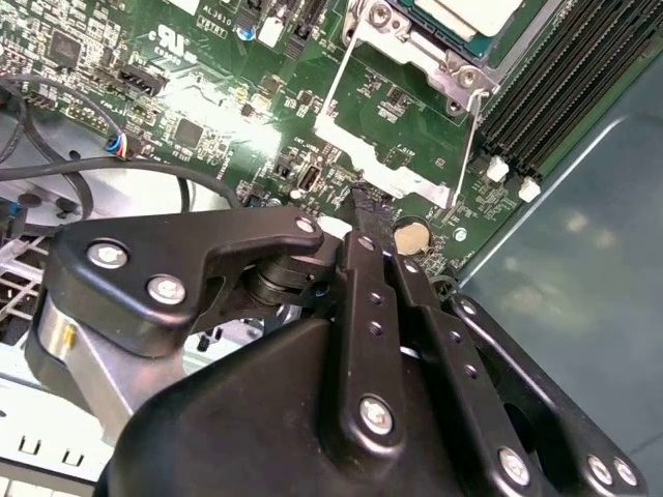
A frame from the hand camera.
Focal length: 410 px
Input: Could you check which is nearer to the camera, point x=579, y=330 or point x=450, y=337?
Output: Point x=450, y=337 is nearer.
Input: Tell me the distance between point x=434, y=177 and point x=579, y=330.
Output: Estimated: 9.4 cm.
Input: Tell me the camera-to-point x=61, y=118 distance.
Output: I'd say 19.9 cm.
